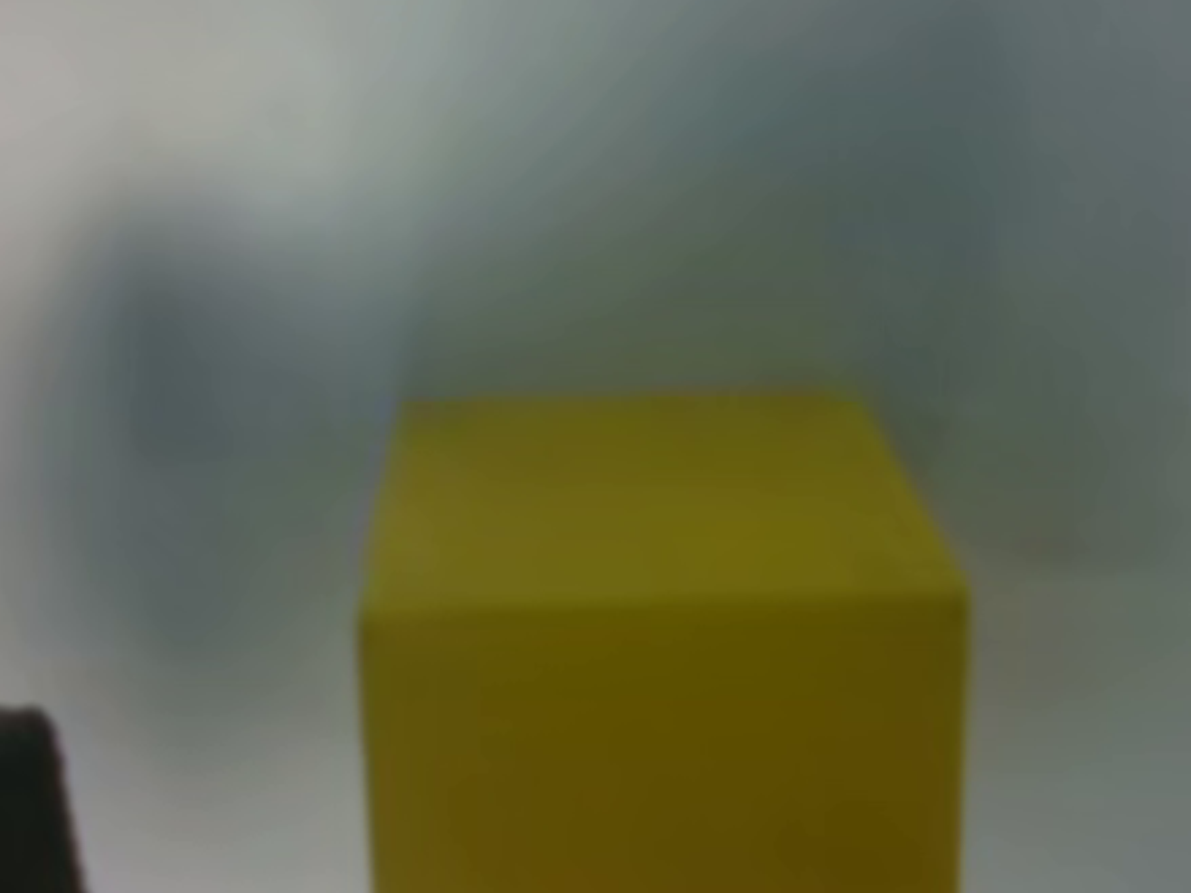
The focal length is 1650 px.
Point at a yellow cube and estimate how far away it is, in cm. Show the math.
Pixel: (668, 693)
Edges: (362, 697), (964, 697)
Size in pixels = 964 - 362 = 602 px
True size: about 3.9 cm
Depth = focal length * true size / size in pixels = 1650 * 3.9 / 602 = 10.7 cm
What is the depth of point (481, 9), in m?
0.138
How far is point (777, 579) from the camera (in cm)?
11.0
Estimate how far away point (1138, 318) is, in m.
0.149
